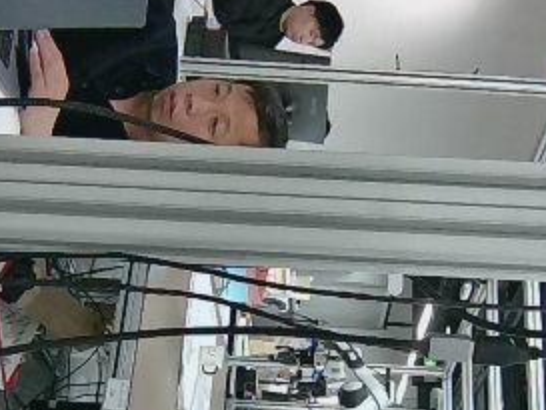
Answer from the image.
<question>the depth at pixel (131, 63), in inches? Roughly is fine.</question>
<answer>approximately 66 inches</answer>
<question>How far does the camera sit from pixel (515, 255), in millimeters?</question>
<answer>approximately 502 millimeters</answer>
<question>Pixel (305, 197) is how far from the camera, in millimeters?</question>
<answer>approximately 512 millimeters</answer>
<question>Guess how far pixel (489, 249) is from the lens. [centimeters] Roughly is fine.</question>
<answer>approximately 50 centimeters</answer>
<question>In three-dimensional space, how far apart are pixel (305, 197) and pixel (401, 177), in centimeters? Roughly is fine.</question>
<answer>approximately 6 centimeters</answer>
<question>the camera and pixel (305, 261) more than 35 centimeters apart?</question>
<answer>yep</answer>
